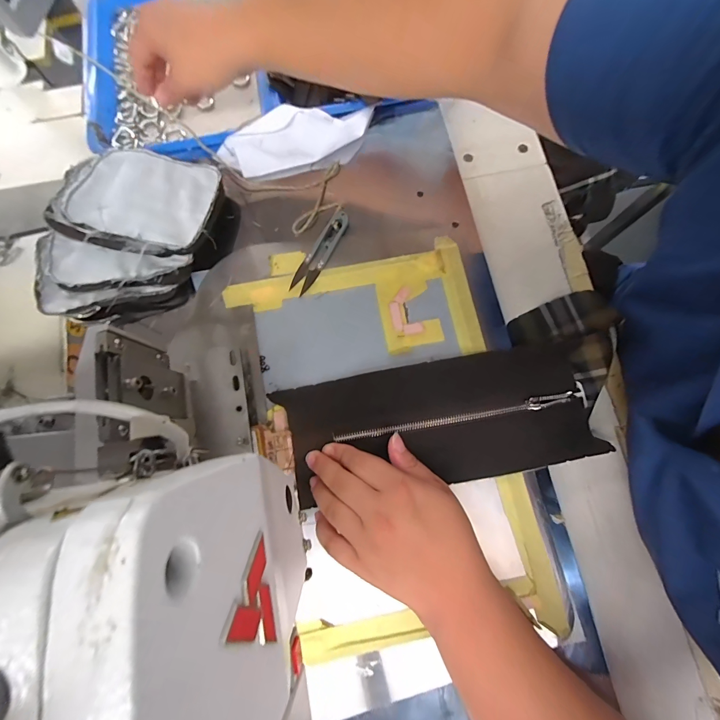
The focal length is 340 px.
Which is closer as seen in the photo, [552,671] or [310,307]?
[552,671]

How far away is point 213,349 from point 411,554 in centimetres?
26.2

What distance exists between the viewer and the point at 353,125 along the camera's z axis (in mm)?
398

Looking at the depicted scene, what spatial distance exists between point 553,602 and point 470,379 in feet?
0.68

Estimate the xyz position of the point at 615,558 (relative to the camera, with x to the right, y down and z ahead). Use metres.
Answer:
(0.236, 0.184, 0.318)

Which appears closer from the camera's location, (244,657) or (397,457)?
(244,657)

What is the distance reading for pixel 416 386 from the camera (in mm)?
336

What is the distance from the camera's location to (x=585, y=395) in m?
0.34

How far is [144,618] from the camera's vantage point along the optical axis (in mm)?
77

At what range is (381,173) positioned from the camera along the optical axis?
18.64 inches

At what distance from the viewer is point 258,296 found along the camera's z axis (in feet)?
1.20

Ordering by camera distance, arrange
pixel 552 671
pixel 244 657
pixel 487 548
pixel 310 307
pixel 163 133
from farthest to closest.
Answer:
pixel 163 133
pixel 310 307
pixel 487 548
pixel 552 671
pixel 244 657

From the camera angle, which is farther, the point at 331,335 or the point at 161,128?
the point at 161,128

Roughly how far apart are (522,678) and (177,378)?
1.161ft

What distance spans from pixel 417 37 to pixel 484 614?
0.46 m

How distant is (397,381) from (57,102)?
58.9cm

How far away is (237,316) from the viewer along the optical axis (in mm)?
362

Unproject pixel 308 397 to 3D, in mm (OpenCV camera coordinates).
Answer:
(-50, 37, 337)

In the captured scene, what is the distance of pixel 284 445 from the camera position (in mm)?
327

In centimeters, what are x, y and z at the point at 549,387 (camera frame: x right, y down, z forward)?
(18.5, 2.7, 33.6)

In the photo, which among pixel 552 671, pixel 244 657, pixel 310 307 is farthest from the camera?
pixel 310 307

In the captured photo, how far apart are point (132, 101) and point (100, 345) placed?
387 millimetres

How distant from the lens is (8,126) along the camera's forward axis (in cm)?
44.2
